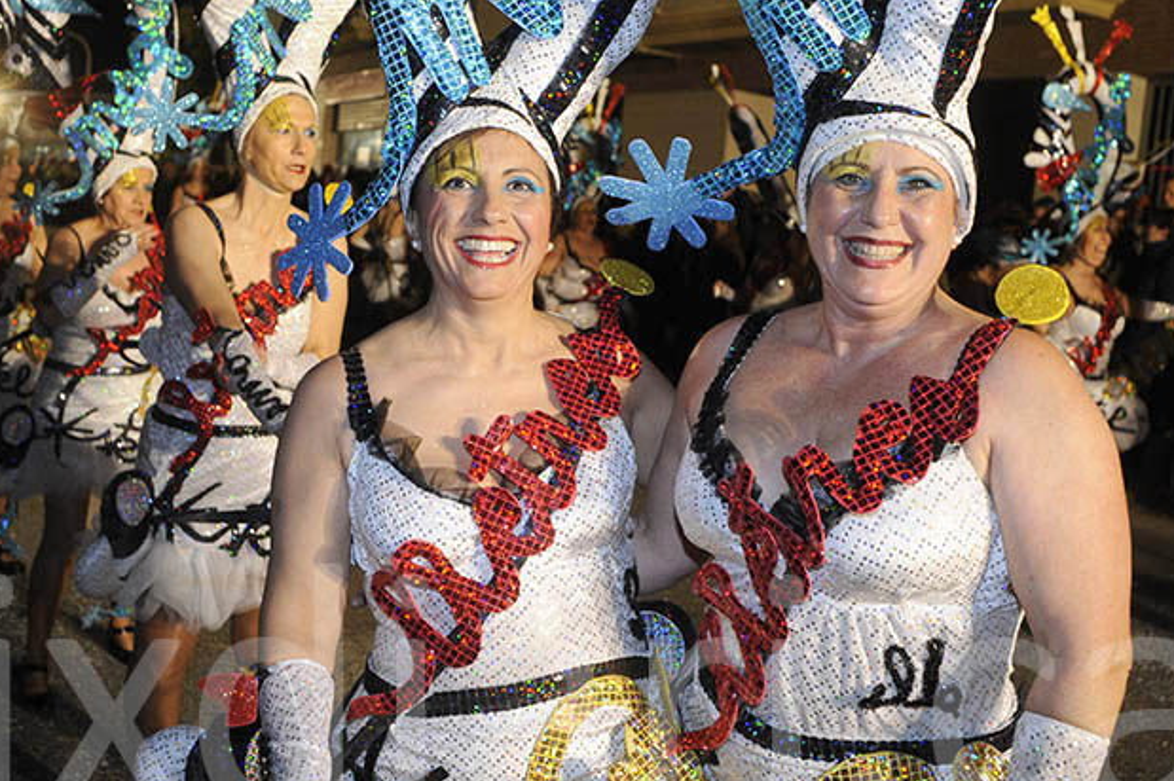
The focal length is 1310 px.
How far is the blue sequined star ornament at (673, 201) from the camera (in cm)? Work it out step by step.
Opposite edges: (607, 212), (733, 211)
Real size: about 23.4 cm
Size in the image = sqrt((733 - 607)^2 + (212 - 211)^2) = 126 px
Distance = focal length * real size / size in the image = 1310 * 23.4 / 126 = 243.3 cm
